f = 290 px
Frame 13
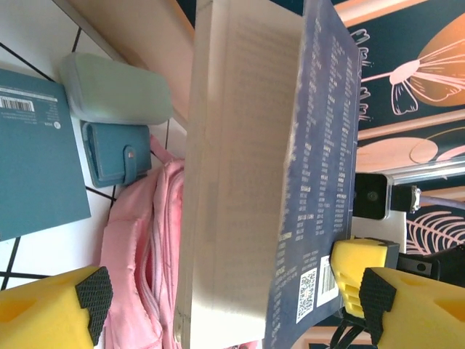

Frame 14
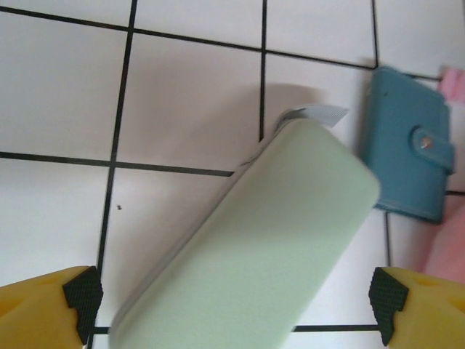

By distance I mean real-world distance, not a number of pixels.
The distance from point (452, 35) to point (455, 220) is 17.7 cm.
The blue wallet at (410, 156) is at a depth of 21.1 cm.
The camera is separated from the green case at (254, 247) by 15.1 cm.
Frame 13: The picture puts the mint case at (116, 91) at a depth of 34.2 cm.
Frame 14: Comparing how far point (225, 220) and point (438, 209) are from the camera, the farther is point (438, 209).
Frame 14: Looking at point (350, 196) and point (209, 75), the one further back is point (209, 75).
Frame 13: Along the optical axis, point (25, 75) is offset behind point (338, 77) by 11.0 cm.
